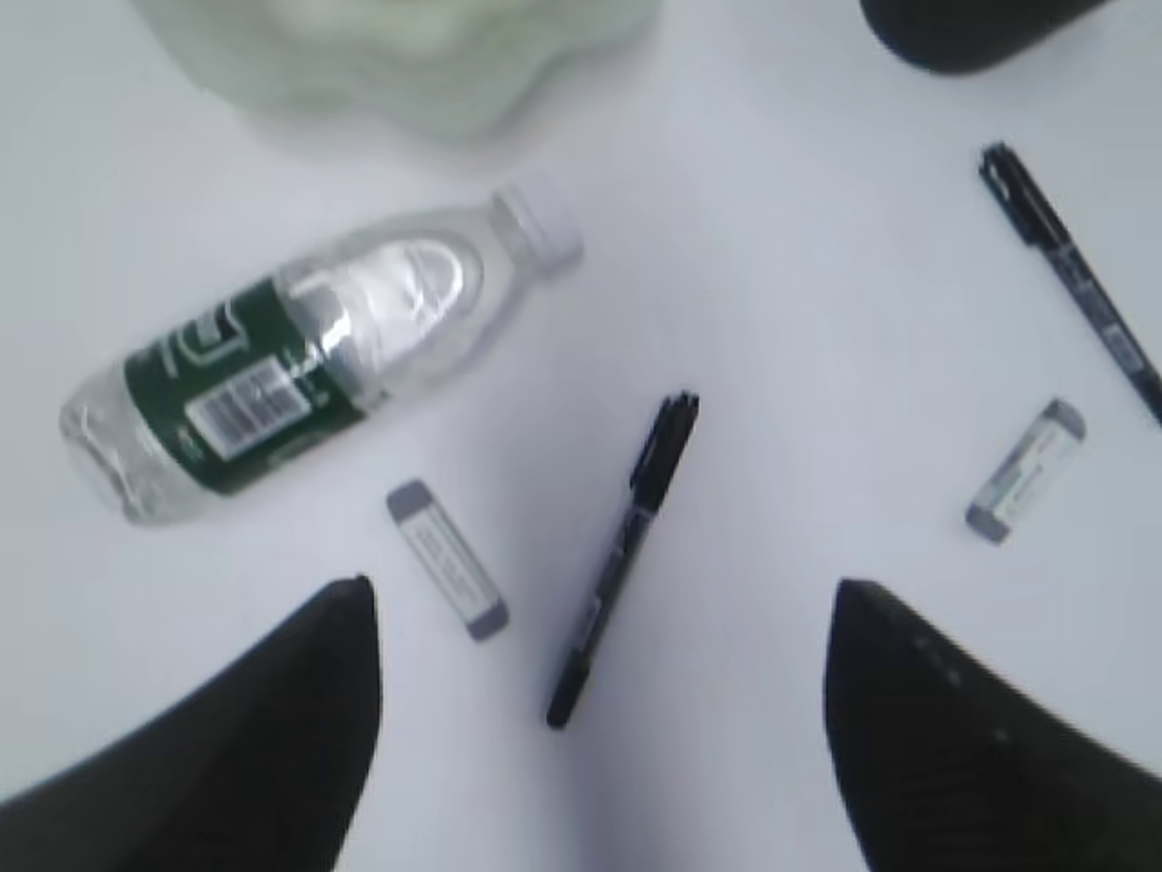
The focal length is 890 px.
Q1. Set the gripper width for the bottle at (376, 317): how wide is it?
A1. 0.053 meters

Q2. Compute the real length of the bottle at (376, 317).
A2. I'd put the bottle at (376, 317) at 0.176 meters.

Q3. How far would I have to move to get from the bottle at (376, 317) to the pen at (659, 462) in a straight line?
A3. That's roughly 0.117 meters.

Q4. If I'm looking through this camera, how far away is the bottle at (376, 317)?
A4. 0.288 meters or so.

